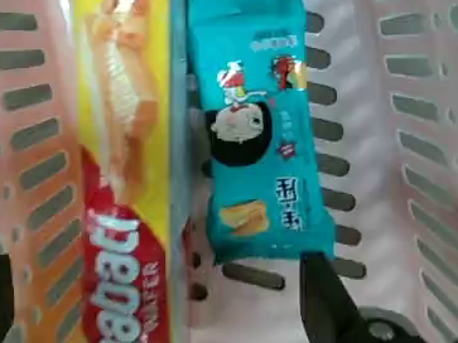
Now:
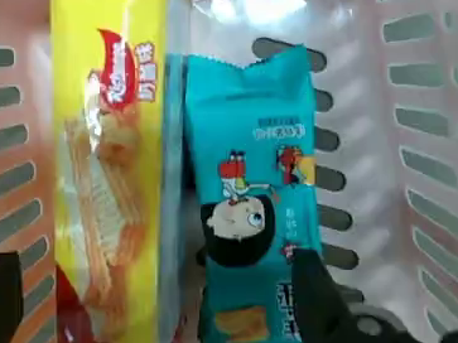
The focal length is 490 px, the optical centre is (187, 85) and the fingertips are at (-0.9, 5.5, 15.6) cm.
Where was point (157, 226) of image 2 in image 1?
[168, 104]
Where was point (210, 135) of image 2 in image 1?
[211, 49]
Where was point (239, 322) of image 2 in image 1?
[242, 215]
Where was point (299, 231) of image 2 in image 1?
[294, 131]
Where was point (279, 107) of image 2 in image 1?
[273, 21]
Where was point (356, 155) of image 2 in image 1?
[345, 72]
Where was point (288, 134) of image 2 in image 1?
[282, 45]
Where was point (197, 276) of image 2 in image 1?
[204, 186]
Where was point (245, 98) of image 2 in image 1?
[242, 15]
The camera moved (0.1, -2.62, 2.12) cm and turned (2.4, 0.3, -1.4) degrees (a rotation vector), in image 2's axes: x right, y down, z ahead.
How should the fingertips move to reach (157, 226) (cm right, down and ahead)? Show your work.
In image 1: (168, 104)
Lens distortion: small
With the camera's turn undone = (168, 104) rotated by (-2.4, -0.3, 1.4) degrees = (165, 124)
Shift in y = 124 - 226 = -102 px
Pixels from centre = 124 - 85 = 39 px
Depth = (focal length * move down - pixels from centre * move ahead) / shift = (490 * (-2.62) - 39 * 2.12) / (-102) = (-1283.8 - 82.68) / (-102) = -1366.48 / (-102) = 13.4 cm
Right of the camera = (x - centre x) * depth / focal length = (157 - 187) * 13.4 / 490 = -0.8 cm
Down from the camera = (y - centre y) * depth / focal length = (226 - 85) * 13.4 / 490 = 3.9 cm
Offset = (right, down, depth) - fingertips = (-0.8, 3.9, 13.4) - (-0.9, 5.5, 15.6) = (0.1, -1.6, -2.2) cm
Between the fingers? no
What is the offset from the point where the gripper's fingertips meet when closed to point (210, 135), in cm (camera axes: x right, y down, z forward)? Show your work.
In image 1: (211, 49)
Lens distortion: small
With the camera's turn undone = (211, 49) rotated by (-2.4, -0.3, 1.4) degrees = (209, 70)
Shift in y = 70 - 135 = -65 px
Pixels from centre = 70 - 85 = -15 px
Depth = (focal length * move down - pixels from centre * move ahead) / shift = (490 * (-2.62) - (-15) * 2.12) / (-65) = (-1283.8 - (-31.8)) / (-65) = -1252 / (-65) = 19.3 cm
Right of the camera = (x - centre x) * depth / focal length = (210 - 187) * 19.3 / 490 = 0.9 cm
Down from the camera = (y - centre y) * depth / focal length = (135 - 85) * 19.3 / 490 = 2.0 cm
Offset = (right, down, depth) - fingertips = (0.9, 2.0, 19.3) - (-0.9, 5.5, 15.6) = (1.8, -3.5, 3.7) cm
Between the fingers? no
